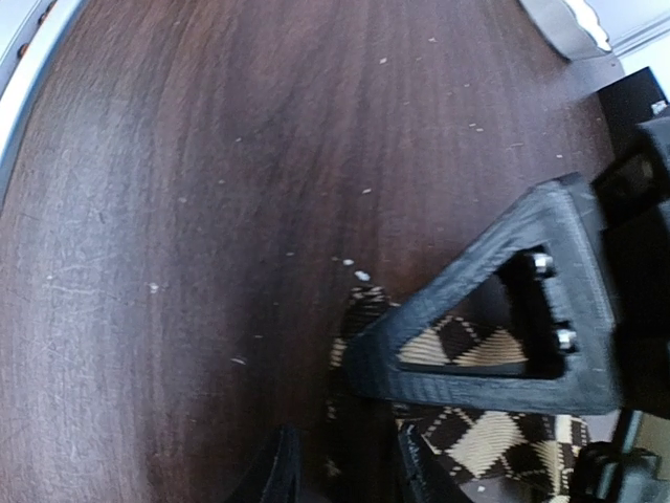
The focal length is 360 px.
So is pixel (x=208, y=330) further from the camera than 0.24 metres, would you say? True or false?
false

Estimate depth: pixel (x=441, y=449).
Maybe 12.2 centimetres.

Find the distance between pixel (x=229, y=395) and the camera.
Maybe 9.8 centimetres.

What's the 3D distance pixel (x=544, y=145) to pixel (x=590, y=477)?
Just about 20.3 centimetres.

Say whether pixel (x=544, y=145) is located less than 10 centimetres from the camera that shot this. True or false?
false

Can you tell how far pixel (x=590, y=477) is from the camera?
Looks like 7.7 centimetres.

